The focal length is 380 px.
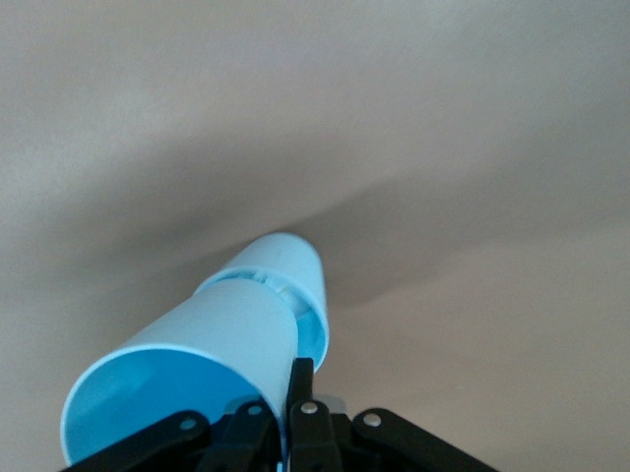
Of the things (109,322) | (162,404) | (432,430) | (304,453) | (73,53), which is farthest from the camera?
(432,430)

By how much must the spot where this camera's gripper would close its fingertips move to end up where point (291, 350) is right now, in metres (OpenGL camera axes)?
(0.000, 0.012, 0.003)

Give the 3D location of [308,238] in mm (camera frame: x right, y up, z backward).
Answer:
(-6, -1, -264)

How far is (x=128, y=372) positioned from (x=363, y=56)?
20.1 cm

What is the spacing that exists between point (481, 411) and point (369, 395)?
9.5 cm

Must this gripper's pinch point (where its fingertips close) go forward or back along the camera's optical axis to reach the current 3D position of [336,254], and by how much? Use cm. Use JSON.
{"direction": "forward", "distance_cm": 10.4}

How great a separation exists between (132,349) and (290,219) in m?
0.154

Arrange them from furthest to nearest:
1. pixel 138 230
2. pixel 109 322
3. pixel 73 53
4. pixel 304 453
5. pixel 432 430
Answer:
pixel 432 430 > pixel 109 322 > pixel 138 230 > pixel 73 53 > pixel 304 453

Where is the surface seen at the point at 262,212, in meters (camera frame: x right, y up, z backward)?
(-0.037, 0.017, -0.258)

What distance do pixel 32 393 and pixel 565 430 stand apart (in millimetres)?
457

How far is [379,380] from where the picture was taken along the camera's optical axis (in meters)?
0.311

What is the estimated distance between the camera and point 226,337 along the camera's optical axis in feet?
0.429

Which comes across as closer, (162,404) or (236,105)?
(162,404)

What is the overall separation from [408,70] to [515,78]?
6.2 centimetres

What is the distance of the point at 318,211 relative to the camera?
0.257 metres

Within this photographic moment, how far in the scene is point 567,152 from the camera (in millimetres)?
232

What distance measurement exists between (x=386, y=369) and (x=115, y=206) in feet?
0.778

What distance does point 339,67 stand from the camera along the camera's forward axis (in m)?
0.221

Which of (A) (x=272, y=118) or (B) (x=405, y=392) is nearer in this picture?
(A) (x=272, y=118)

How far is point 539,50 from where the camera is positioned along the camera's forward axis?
0.689ft

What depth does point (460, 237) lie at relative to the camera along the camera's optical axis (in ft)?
0.849

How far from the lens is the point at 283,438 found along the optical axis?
11.9cm

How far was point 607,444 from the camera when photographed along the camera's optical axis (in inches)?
12.67

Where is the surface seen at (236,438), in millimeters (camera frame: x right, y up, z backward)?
(-22, -53, -101)

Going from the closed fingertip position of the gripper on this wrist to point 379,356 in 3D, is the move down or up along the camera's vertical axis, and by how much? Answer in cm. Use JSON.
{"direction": "down", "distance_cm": 3.5}

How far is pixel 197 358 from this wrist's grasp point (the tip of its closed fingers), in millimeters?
55

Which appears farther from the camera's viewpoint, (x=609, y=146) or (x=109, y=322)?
(x=109, y=322)
